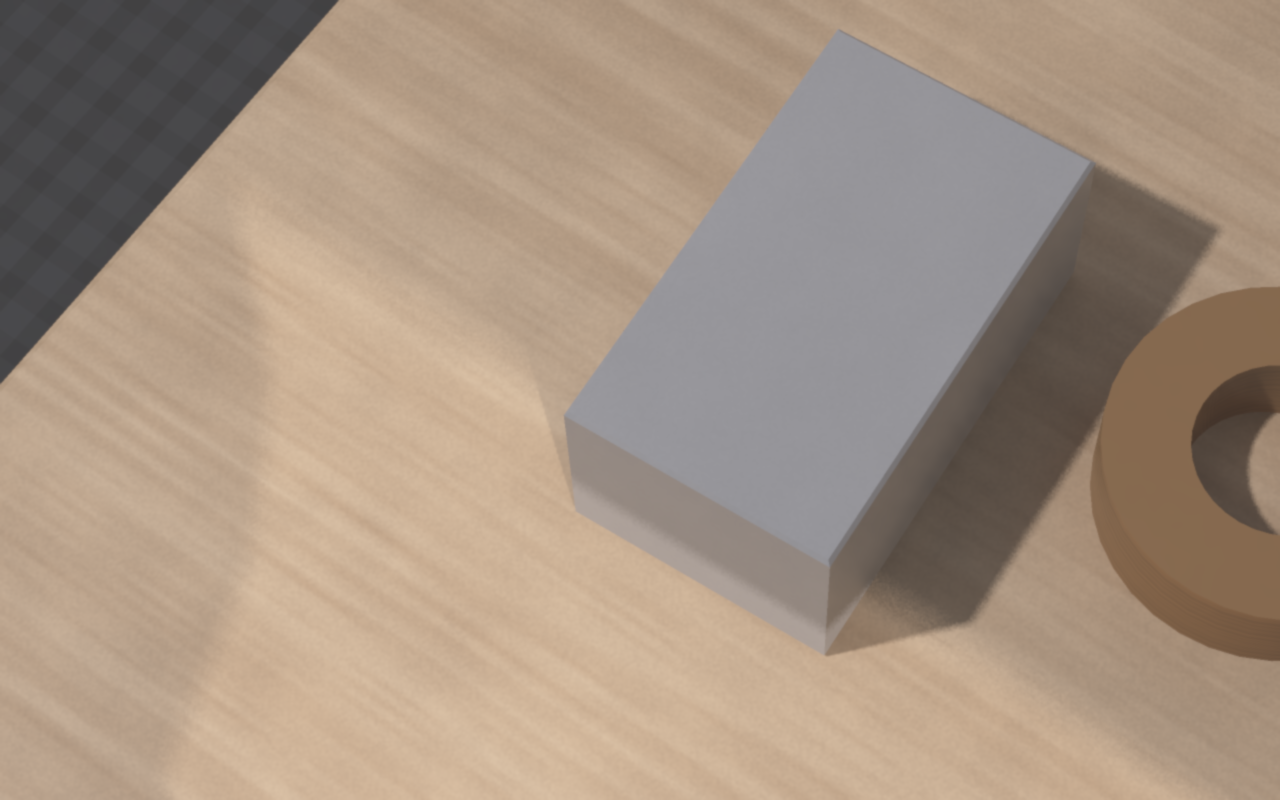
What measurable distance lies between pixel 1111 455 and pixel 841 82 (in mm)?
79

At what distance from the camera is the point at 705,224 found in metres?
0.53

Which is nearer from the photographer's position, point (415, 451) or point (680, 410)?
point (680, 410)

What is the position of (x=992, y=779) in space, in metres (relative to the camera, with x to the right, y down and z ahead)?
(0.060, 0.064, 0.527)

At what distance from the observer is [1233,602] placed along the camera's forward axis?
1.704 feet

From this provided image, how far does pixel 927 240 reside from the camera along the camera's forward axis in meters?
0.53

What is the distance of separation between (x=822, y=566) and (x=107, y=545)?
5.22 inches

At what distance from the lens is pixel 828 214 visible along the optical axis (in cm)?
52.7

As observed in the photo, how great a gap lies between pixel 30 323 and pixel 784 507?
100.6cm

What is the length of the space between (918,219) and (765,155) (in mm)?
29

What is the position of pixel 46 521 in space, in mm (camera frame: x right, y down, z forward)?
(-105, 22, 553)

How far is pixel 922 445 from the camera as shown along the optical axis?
520mm

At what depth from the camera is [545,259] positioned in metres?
0.57

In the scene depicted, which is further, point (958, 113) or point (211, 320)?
point (211, 320)

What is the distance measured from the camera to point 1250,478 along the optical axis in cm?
55.0

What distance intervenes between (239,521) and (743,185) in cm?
10.8

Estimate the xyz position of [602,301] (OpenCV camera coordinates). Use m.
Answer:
(-0.007, -0.018, 0.568)

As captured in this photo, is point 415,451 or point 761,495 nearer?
point 761,495

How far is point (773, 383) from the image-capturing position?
51.4 centimetres

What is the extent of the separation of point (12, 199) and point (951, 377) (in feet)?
3.42

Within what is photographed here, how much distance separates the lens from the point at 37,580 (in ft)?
1.80
